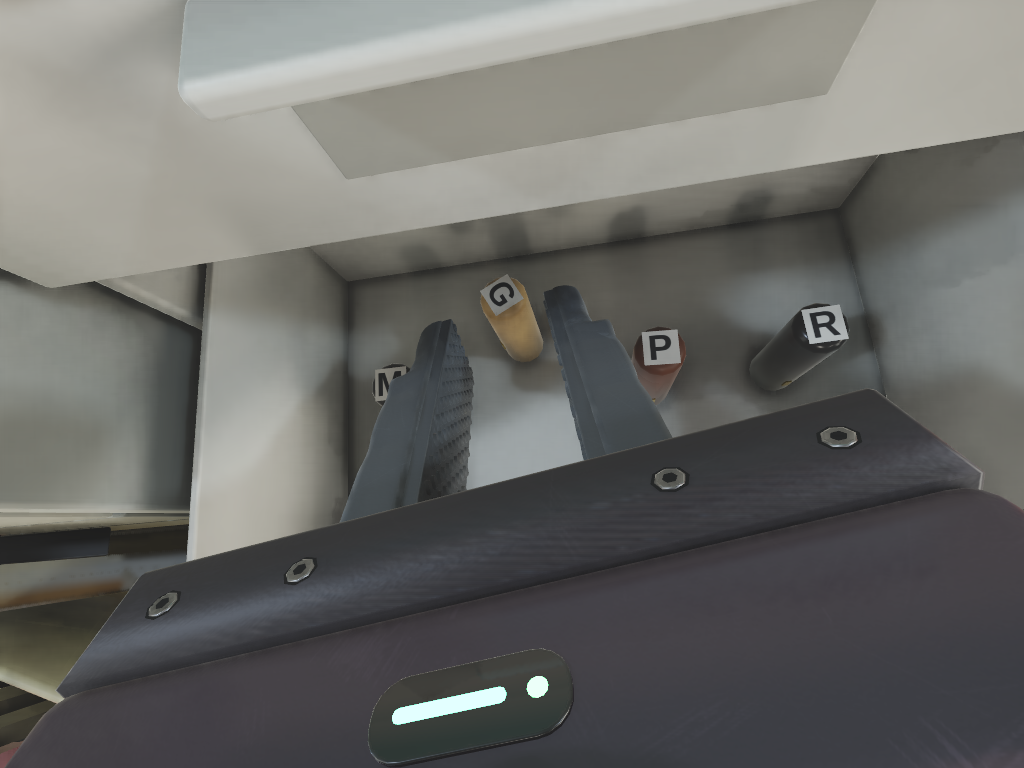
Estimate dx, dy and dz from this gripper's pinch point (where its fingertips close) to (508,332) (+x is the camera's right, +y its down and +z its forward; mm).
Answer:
(0, -4, 29)

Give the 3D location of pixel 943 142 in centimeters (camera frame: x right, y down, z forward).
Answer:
(8.3, -4.7, 10.4)

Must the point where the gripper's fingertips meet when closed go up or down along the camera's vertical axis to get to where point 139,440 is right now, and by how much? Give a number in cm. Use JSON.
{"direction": "down", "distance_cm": 3.4}

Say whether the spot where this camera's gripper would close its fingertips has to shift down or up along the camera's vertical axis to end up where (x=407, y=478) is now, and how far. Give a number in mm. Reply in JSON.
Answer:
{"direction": "down", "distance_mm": 35}

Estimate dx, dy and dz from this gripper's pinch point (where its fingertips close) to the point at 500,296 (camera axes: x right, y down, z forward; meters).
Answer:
(-0.003, -0.016, 0.015)

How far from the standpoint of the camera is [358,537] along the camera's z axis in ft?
0.25

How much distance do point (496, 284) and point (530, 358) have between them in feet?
0.19

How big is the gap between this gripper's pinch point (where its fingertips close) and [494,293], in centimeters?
2.3

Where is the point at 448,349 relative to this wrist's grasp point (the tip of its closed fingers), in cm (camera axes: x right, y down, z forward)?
(-1.7, 0.6, -2.3)

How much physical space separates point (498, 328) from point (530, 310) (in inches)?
0.57

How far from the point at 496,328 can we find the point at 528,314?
1.4cm

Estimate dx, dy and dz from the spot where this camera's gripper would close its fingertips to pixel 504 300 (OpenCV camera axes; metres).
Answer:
(-0.001, -0.014, 0.014)

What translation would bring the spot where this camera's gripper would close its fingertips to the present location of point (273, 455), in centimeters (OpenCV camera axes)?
(-8.7, 4.3, 1.5)

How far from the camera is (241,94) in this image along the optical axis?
6.2 centimetres

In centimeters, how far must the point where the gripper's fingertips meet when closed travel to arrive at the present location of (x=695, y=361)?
10.2

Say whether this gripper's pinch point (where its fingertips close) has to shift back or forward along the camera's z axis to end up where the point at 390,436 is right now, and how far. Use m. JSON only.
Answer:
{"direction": "back", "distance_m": 0.064}

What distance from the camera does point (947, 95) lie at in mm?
92

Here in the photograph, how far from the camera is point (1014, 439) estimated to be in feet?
0.53

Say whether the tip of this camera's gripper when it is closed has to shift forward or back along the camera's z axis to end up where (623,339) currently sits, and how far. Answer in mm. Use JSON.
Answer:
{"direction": "forward", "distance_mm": 65}

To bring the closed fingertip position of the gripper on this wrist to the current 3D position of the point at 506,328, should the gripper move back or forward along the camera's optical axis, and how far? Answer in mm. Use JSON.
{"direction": "forward", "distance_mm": 24}
